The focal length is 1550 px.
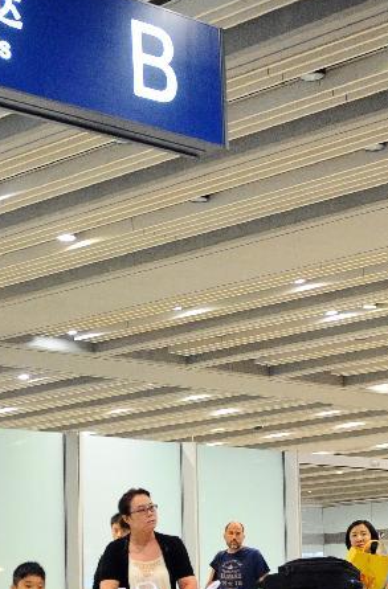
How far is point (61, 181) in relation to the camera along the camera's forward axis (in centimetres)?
1187

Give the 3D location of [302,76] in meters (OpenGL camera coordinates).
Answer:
(0.69, 1.40, -9.91)

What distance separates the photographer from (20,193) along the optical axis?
1221 centimetres

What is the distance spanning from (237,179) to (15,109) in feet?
20.4

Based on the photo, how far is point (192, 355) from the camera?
66.9ft

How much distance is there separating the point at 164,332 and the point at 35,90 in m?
12.6

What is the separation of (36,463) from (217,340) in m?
3.45

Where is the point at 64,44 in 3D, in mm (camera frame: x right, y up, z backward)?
(-492, 952, -5945)

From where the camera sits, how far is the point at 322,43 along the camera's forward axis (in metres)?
9.20

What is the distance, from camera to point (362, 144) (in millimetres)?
11142

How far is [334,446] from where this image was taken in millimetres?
30581

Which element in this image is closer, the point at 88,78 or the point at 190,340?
the point at 88,78

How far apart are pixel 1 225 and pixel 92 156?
2.19m

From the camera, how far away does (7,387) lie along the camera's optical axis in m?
23.0

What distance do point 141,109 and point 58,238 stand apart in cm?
771

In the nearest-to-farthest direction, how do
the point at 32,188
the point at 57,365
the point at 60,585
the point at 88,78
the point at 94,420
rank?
the point at 88,78 → the point at 32,188 → the point at 60,585 → the point at 57,365 → the point at 94,420

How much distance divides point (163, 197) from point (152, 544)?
15.3 feet

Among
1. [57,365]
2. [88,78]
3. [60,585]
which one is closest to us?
[88,78]

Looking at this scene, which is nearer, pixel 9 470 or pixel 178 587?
pixel 178 587

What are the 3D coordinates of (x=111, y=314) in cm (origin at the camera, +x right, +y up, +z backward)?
(-90, -22, -1702)

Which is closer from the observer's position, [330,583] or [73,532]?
[330,583]

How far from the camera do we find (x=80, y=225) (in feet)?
43.4

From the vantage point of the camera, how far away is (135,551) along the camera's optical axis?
812cm
